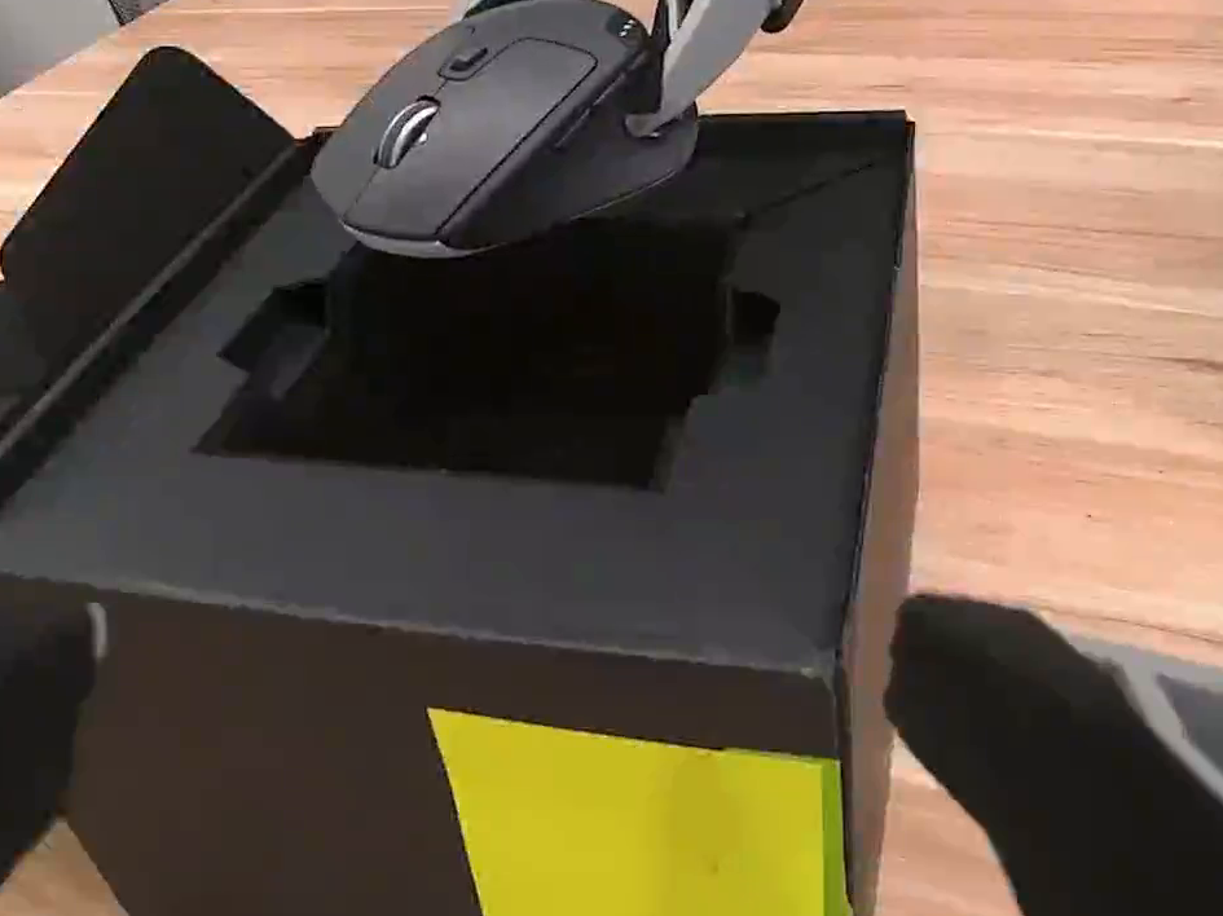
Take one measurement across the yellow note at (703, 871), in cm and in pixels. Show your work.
Actual span ≈ 8.0 cm
Opposite edges: (462, 842), (842, 889)
Span in the image = sqrt((842 - 462)^2 + (889 - 842)^2) = 383 px
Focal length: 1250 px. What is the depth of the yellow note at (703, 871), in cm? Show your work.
Distance from the camera = focal length * actual span / span in the image = 1250 * 8.0 / 383 = 26.1 cm
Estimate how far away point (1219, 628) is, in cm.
37.8
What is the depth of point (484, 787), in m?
0.253
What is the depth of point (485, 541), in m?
0.263
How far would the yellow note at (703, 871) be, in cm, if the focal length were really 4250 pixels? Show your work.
Distance from the camera = focal length * actual span / span in the image = 4250 * 8.0 / 383 = 88.8 cm
